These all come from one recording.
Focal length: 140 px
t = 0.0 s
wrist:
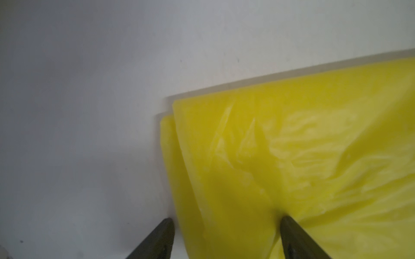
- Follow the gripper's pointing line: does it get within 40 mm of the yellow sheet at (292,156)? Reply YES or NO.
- NO.
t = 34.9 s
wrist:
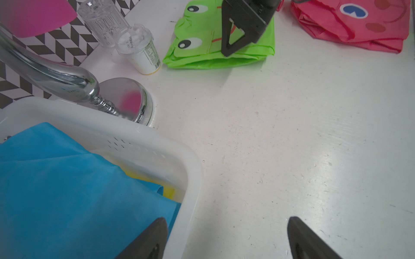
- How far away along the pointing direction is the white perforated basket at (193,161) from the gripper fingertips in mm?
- 48 mm more.
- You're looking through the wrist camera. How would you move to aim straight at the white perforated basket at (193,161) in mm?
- Roughly 19 mm to the left and 5 mm up.
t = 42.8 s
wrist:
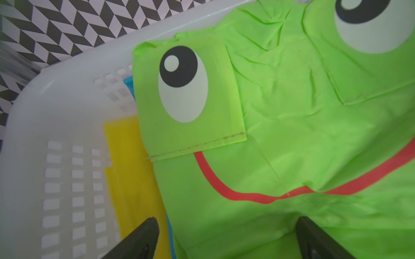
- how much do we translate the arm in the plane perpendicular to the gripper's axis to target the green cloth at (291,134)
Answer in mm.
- That's 55 mm to the right and 41 mm up.
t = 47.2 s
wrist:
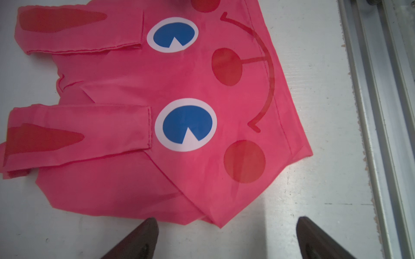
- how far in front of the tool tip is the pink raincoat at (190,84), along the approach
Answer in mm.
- Approximately 97 mm.
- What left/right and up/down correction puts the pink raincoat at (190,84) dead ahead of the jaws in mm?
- Move 25 mm to the left and 62 mm up.
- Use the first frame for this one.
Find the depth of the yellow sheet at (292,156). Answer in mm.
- 81 mm, roughly.
